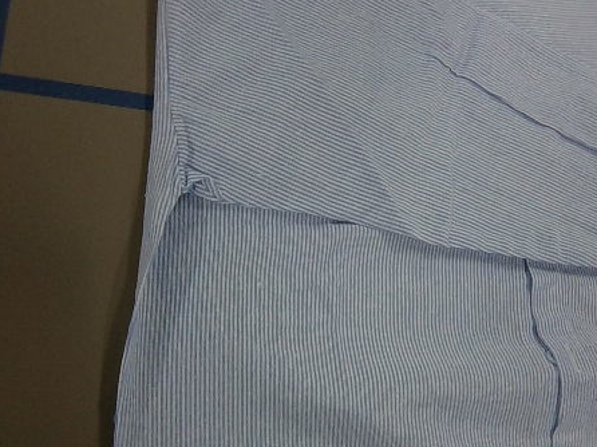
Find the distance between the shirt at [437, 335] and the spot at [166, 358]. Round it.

Approx. 16 cm.

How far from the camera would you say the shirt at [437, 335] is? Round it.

Approx. 37 cm.

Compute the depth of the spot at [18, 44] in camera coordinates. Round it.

Approx. 36 cm.

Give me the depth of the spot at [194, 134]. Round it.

Approx. 37 cm.

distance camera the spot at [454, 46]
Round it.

Approx. 43 cm.

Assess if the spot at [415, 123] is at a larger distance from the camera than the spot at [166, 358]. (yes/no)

Yes.

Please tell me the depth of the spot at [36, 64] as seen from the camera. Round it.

Approx. 36 cm.

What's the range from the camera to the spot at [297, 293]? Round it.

Approx. 36 cm.

